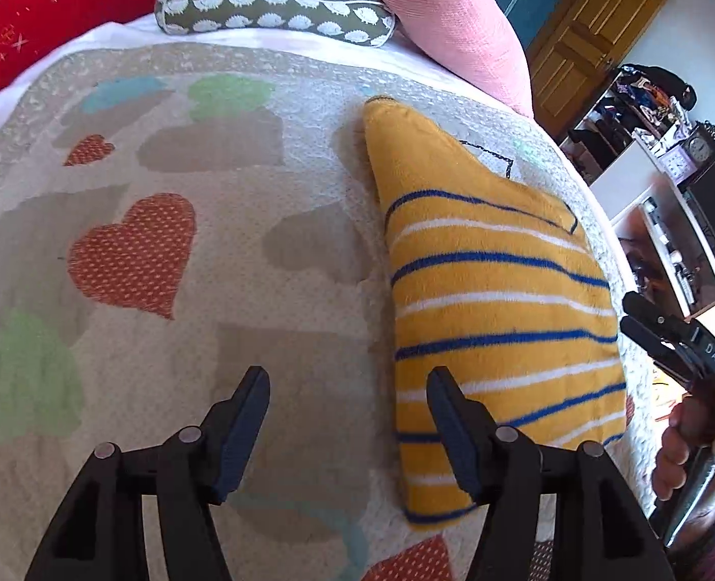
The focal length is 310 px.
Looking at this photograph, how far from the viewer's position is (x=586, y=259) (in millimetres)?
181

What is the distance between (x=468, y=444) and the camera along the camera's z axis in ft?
0.24

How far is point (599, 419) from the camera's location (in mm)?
151

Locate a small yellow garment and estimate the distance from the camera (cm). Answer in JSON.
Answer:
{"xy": [494, 314], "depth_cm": 14.2}

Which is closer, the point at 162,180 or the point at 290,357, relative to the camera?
the point at 290,357

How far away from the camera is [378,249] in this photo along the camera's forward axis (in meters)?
0.21

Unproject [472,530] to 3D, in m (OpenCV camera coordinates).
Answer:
(0.071, 0.145, 0.139)

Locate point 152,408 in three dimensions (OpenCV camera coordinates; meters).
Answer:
(-0.101, 0.059, 0.123)

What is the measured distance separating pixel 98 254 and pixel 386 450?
0.21 metres

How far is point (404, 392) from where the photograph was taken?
14.6cm

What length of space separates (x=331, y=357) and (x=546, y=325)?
0.12m

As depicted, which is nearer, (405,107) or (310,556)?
(310,556)

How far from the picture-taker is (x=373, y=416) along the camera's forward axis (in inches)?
6.23

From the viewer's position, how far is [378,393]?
165 millimetres

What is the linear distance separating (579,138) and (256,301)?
7.721 ft

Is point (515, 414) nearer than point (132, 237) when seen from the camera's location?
Yes

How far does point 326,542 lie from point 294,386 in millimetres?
85

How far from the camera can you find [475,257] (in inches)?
5.94

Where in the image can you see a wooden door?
(580,34)

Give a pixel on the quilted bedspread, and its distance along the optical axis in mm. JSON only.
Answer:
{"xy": [188, 355], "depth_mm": 143}
